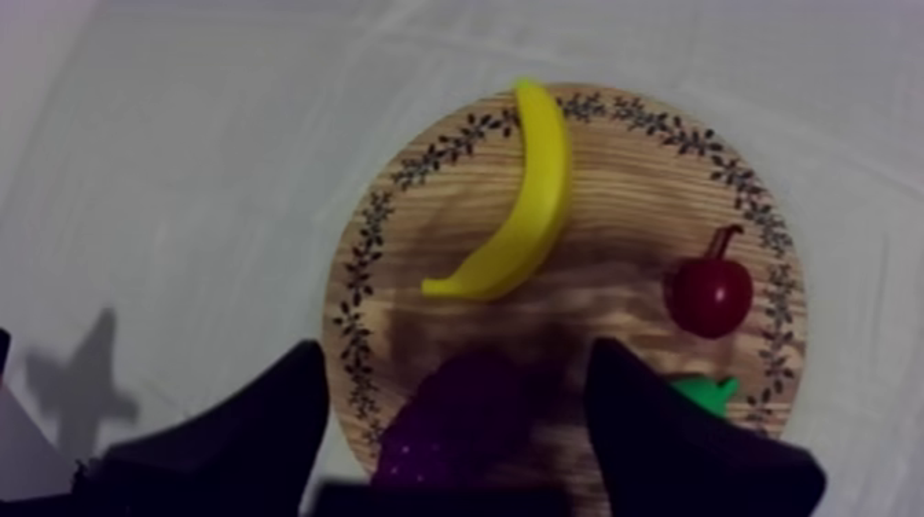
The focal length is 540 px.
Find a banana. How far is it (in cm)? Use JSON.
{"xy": [498, 266], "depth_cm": 31.4}
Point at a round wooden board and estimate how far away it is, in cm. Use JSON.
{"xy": [668, 186], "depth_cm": 31.9}
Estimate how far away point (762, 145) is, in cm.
31.6
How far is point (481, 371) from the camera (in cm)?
30.6
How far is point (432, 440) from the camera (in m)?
0.286
